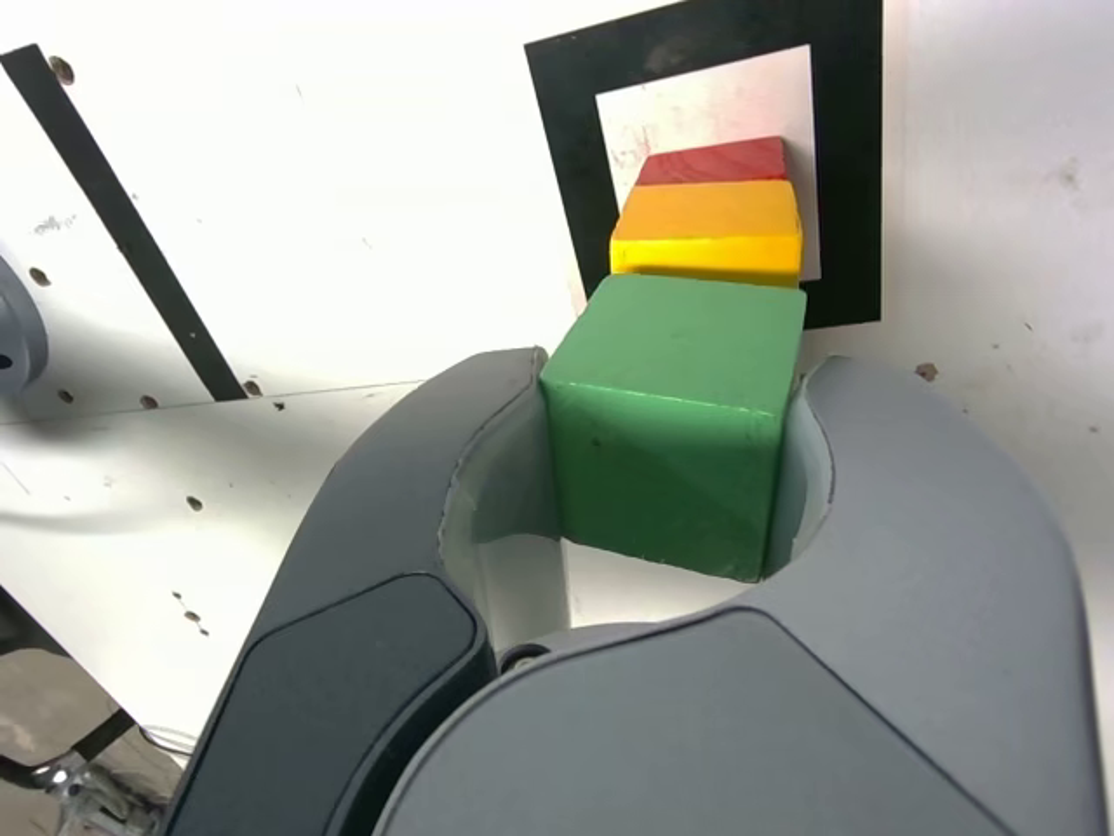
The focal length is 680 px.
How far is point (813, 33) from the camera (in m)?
0.183
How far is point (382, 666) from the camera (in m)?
0.067
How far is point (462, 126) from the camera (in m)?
0.219
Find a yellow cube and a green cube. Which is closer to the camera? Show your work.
Yellow cube: pixel (709, 234), depth ≈ 14.3 cm
Green cube: pixel (676, 427), depth ≈ 10.4 cm
Depths: 10.4 < 14.3
Answer: green cube
